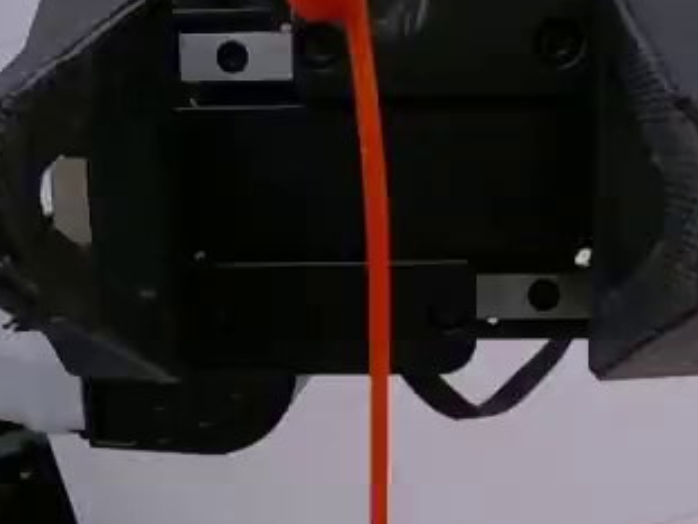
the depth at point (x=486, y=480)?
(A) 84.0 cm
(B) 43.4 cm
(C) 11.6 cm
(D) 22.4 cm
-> (A) 84.0 cm
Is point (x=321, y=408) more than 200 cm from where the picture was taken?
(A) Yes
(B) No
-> (B) No
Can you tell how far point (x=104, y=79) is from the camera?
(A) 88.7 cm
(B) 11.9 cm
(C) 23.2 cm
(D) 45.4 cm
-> (B) 11.9 cm
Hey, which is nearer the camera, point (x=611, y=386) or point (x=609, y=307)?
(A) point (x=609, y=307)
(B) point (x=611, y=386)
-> (A) point (x=609, y=307)
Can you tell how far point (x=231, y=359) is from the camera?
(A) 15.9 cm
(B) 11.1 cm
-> (A) 15.9 cm
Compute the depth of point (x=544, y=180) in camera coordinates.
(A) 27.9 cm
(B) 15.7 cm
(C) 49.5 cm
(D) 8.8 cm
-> (B) 15.7 cm
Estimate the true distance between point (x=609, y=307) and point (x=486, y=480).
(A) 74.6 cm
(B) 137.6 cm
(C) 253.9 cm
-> (A) 74.6 cm
